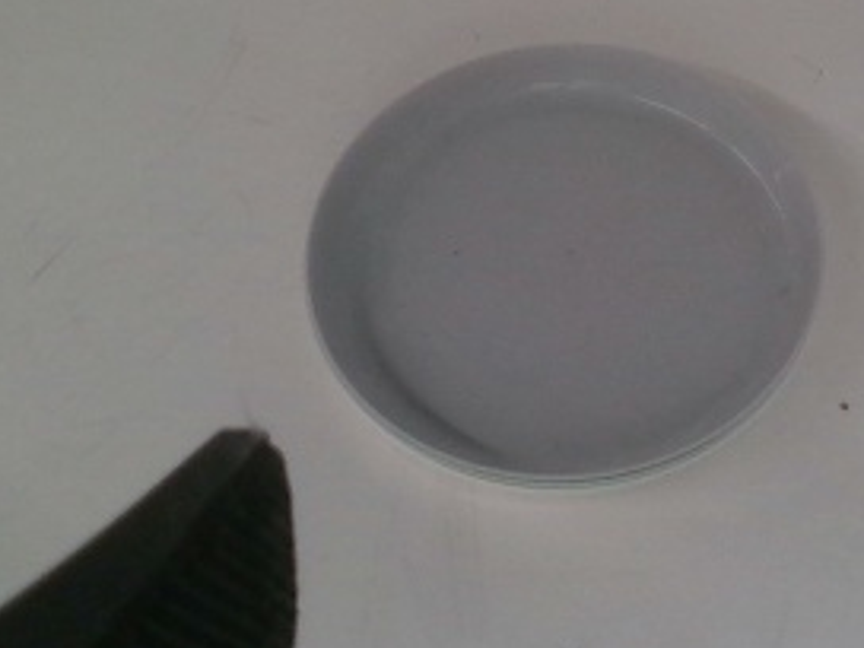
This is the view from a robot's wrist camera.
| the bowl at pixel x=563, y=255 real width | 18.4 cm |
